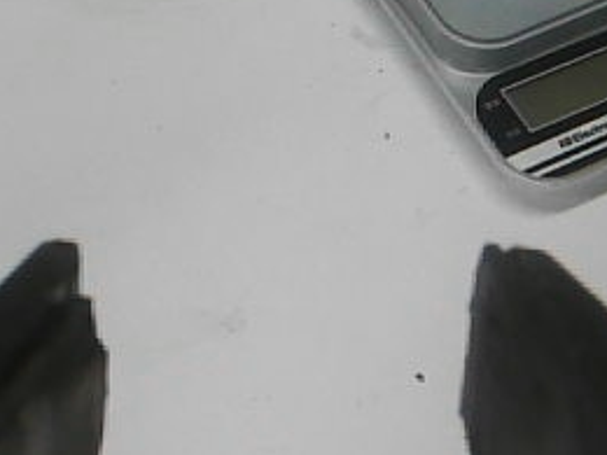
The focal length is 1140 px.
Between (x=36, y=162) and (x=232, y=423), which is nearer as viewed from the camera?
(x=232, y=423)

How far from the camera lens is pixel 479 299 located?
0.12 meters

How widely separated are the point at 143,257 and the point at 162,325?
2.7cm

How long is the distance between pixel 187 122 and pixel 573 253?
0.15 m

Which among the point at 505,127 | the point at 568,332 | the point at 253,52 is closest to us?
the point at 568,332

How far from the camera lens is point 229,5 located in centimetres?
47.0

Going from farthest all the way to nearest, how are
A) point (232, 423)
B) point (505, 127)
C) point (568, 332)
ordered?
point (505, 127) → point (232, 423) → point (568, 332)

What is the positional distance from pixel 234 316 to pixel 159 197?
56 millimetres

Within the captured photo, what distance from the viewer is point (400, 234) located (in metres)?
0.41

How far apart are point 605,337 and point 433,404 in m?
0.29

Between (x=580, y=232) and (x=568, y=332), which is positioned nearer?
(x=568, y=332)

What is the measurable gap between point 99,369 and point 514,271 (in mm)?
43

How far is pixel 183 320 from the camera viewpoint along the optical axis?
398 millimetres

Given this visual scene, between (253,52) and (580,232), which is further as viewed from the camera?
(253,52)

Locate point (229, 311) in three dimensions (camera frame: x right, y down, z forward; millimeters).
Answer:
(-25, 28, 400)

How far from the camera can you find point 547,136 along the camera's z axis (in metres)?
0.41

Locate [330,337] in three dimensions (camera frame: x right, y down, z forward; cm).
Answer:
(0.9, 3.6, 39.6)

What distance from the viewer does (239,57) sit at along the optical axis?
45.5 centimetres

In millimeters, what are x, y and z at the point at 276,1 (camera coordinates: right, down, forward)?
(-11, -94, 471)

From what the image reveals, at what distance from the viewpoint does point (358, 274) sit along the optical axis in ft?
1.33

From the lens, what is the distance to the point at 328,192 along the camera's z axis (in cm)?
42.3

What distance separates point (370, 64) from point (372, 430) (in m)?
0.15

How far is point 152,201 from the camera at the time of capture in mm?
422
